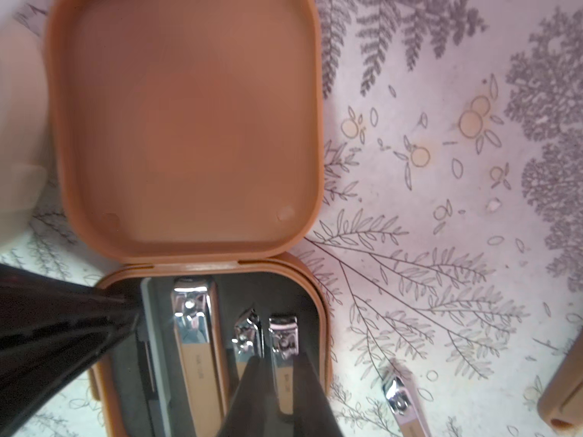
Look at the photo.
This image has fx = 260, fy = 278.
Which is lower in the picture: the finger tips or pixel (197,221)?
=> The finger tips
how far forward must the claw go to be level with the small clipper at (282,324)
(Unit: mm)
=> 25 mm
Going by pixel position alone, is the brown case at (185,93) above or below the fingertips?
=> Above
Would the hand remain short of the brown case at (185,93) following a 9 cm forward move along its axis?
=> No
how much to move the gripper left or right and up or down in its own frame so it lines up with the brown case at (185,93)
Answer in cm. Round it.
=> 4 cm left and 9 cm up
